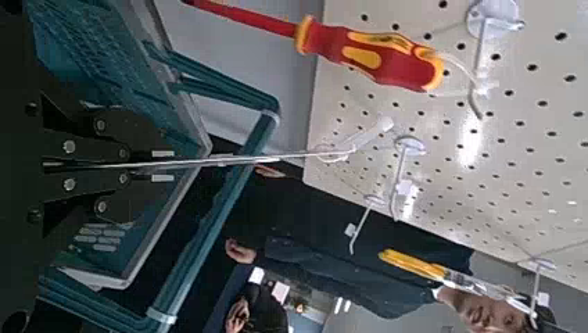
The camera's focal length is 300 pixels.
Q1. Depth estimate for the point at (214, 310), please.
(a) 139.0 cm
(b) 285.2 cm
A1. a

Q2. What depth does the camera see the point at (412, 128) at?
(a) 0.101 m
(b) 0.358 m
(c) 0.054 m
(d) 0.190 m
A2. b

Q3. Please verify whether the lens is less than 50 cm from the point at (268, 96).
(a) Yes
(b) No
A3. a

